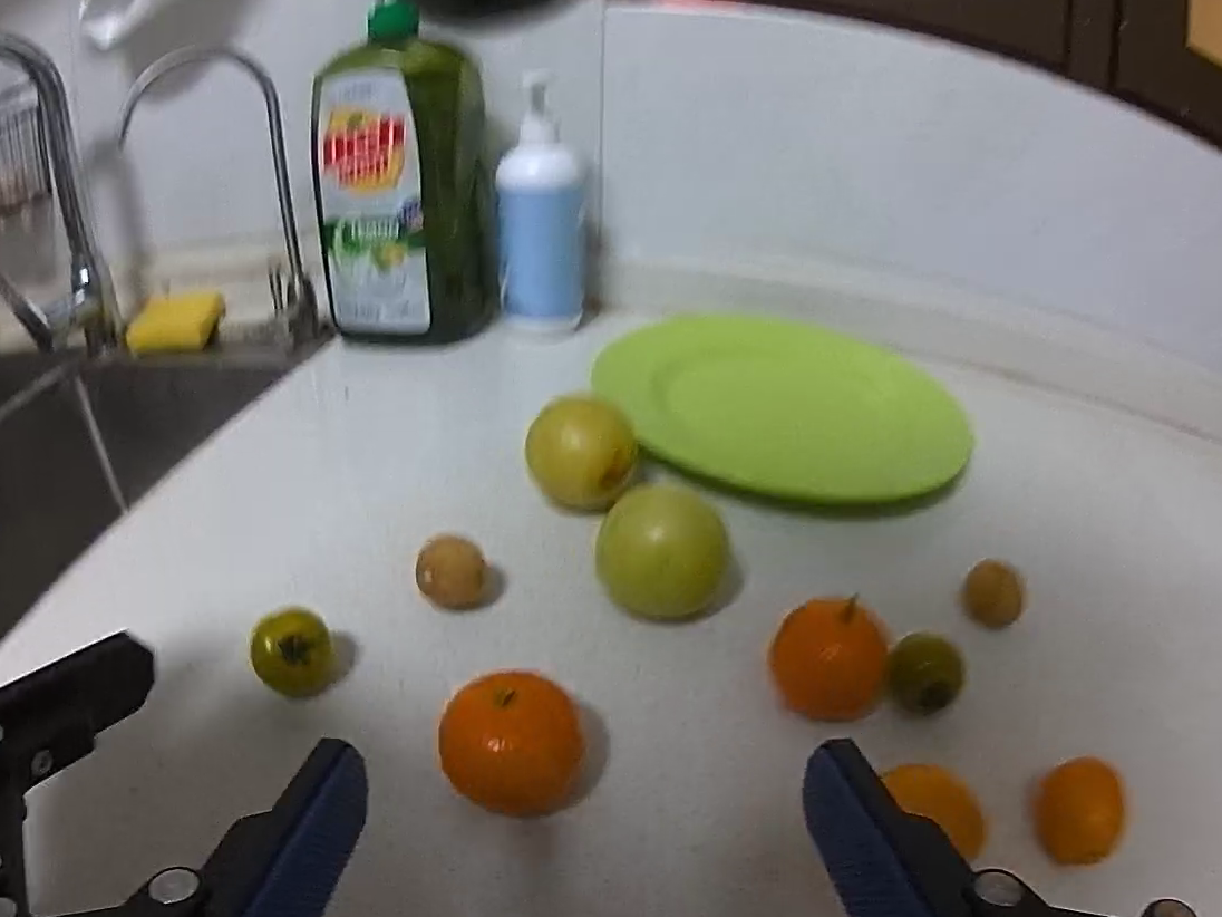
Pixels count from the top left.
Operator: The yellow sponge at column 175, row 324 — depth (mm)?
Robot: 522 mm
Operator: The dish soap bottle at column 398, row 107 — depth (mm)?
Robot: 345 mm
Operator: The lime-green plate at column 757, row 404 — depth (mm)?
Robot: 384 mm
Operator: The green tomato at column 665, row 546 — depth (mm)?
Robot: 234 mm
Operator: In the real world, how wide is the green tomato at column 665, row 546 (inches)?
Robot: 1.8 in
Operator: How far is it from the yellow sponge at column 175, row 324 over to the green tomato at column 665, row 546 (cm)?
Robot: 53.5 cm
